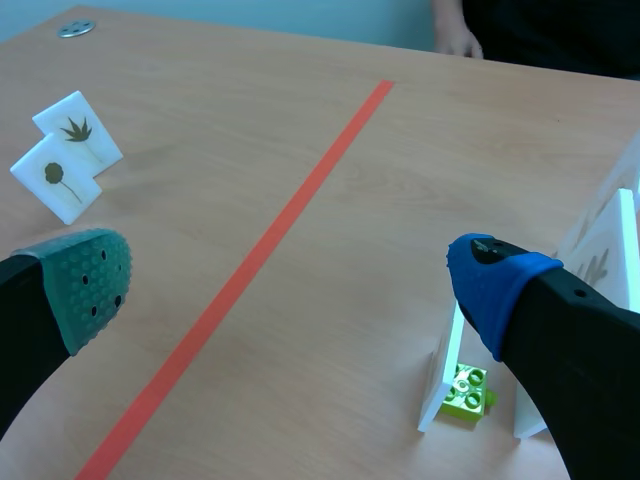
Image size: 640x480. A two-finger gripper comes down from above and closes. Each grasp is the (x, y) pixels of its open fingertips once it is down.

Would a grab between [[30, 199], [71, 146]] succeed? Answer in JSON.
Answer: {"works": true}

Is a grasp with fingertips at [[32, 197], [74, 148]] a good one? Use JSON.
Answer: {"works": true}

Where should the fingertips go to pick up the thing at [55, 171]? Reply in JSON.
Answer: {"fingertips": [[25, 200], [76, 146]]}

